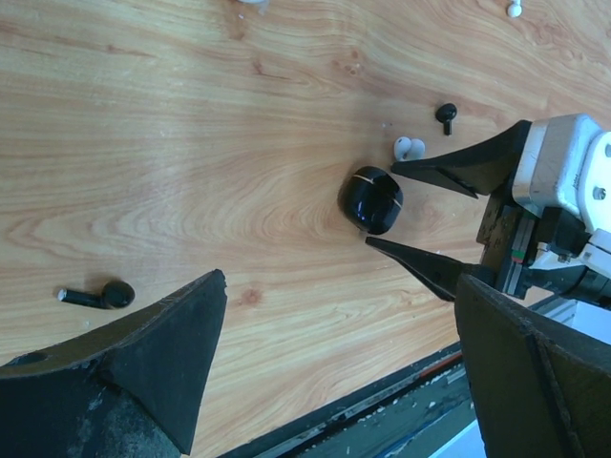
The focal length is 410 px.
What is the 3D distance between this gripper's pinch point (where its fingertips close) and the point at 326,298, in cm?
17.5

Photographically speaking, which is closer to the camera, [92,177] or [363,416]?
[92,177]

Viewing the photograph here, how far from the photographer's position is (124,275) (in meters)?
0.220

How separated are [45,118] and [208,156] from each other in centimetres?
7.5

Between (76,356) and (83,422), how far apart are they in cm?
1.3

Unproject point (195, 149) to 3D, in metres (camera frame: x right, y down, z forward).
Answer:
(-0.058, -0.043, 0.227)

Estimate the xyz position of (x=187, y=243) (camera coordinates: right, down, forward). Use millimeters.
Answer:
(-65, 8, 238)

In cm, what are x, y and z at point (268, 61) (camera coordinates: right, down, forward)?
(-2.1, -9.7, 24.2)

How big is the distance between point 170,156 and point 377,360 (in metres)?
0.270

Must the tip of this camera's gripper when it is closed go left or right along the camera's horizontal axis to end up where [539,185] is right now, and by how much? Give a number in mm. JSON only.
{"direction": "right", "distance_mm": 87}

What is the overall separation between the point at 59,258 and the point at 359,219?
7.28 inches

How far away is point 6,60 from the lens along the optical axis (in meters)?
0.172

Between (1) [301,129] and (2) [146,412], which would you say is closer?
(2) [146,412]

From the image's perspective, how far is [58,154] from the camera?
0.190 meters

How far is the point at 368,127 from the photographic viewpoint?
0.305m

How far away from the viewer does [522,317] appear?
0.098 meters

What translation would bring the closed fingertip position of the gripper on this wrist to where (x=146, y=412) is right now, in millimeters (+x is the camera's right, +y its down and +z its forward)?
(-46, 21, -57)

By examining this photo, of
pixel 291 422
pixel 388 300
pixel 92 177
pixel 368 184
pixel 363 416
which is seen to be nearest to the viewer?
pixel 92 177

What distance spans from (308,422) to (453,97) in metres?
0.312

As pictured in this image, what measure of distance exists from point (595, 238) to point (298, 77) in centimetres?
18.6

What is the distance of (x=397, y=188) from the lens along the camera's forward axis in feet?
1.021

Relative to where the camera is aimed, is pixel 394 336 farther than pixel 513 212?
Yes

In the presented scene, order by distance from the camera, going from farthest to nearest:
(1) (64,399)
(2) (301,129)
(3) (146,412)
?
(2) (301,129), (3) (146,412), (1) (64,399)

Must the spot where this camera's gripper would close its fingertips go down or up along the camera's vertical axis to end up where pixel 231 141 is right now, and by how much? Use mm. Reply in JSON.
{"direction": "up", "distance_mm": 68}

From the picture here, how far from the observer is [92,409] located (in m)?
0.072

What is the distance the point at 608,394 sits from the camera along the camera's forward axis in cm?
6.0

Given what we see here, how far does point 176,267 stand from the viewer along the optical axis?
0.237m
